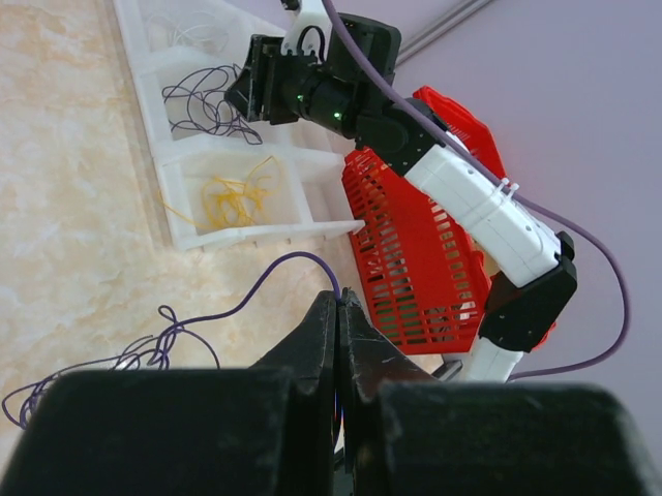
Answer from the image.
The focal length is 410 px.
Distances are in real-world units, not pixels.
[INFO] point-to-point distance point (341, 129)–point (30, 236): 327 mm
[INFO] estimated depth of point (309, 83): 448 mm
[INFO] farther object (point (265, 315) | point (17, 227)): point (265, 315)
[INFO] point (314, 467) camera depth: 62 mm
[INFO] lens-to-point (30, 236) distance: 384 mm
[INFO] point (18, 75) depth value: 422 mm
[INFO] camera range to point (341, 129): 438 mm
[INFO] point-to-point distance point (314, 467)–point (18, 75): 535 mm
